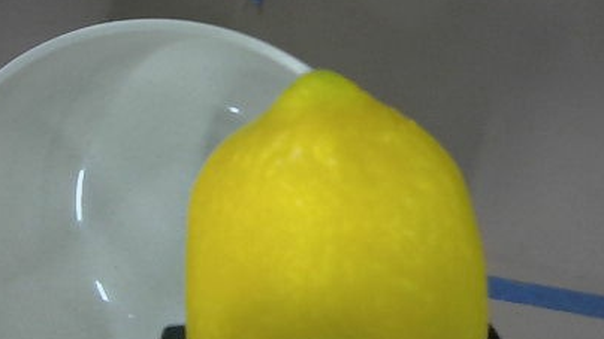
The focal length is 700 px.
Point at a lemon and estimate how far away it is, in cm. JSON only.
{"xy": [337, 303], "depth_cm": 12.4}
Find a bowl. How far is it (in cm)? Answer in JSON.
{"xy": [51, 214], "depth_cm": 26.3}
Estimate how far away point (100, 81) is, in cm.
25.2
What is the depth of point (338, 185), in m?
0.127
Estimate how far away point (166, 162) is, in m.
0.269
